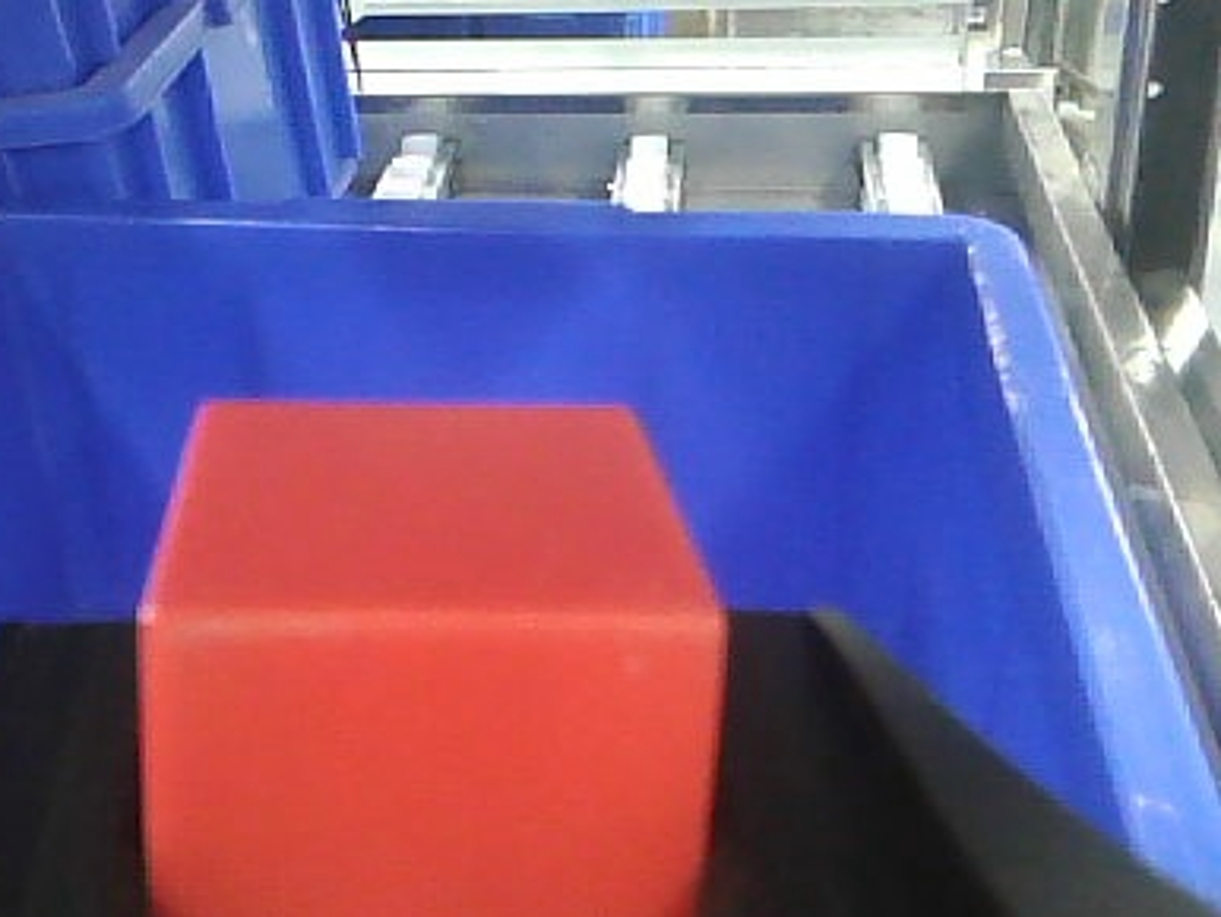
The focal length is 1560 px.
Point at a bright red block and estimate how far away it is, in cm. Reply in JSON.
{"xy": [434, 633], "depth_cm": 9.5}
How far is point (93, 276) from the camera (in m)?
0.54
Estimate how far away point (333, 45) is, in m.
0.81
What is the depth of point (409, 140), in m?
1.00
